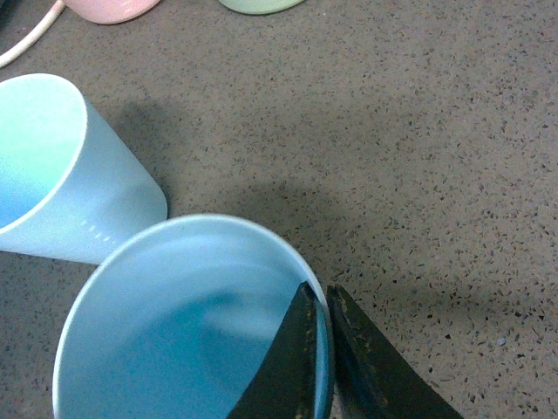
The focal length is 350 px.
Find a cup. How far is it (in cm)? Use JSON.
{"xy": [173, 323], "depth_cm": 13.6}
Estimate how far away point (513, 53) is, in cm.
20.1
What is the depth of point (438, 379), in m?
0.148
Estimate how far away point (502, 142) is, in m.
0.182
